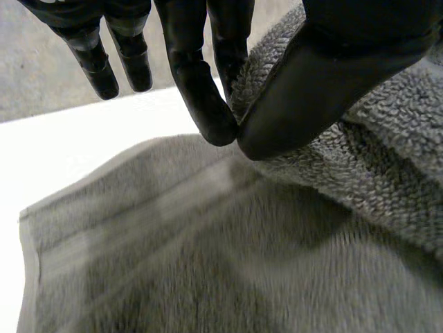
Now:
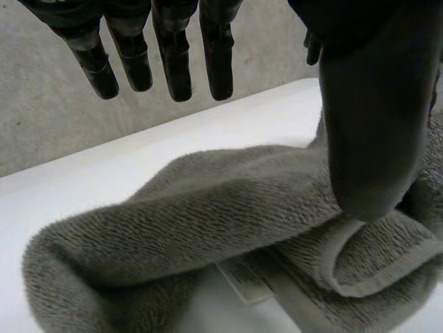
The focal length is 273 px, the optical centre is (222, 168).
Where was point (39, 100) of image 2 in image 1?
[45, 43]
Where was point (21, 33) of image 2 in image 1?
out of view
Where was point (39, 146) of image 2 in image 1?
[43, 94]
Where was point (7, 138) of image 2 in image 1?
[10, 81]
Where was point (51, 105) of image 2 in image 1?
[58, 50]
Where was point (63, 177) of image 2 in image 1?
[62, 127]
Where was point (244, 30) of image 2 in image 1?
out of view
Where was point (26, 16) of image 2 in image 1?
out of view
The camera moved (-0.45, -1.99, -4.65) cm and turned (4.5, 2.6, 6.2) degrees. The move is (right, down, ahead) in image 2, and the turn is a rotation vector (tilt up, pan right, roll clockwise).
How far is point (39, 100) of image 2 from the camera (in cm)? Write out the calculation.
In image 1: (45, 43)
Lens distortion: small
With the camera's turn undone = (45, 43) rotated by (-4.5, -2.6, -6.2) degrees = (21, 85)
Shift in x = 21 - 39 = -18 px
Pixels from centre = 21 - 222 = -201 px
Depth = (focal length · move right - pixels from centre · move ahead) / shift = (273 · (-0.45) - (-201) · (-4.65)) / (-18) = (-122.85 - 934.65) / (-18) = -1057.5 / (-18) = 58.8 cm
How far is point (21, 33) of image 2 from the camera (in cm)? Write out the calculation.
In image 1: out of view, so can't triangulate
Depth by eye ≈ 55.1 cm
